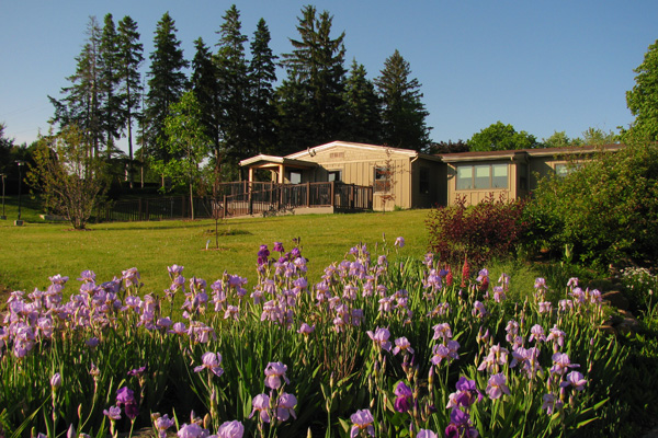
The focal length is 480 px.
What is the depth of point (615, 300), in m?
5.801
